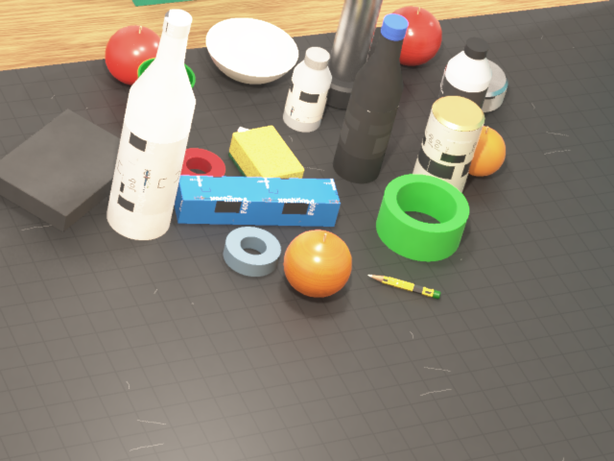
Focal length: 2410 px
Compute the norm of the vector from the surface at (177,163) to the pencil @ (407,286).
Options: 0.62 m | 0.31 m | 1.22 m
0.31 m
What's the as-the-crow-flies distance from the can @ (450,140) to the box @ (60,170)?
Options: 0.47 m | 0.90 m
0.47 m
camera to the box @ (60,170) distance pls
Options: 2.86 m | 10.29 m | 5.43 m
2.86 m
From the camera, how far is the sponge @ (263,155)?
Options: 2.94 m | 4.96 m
2.94 m
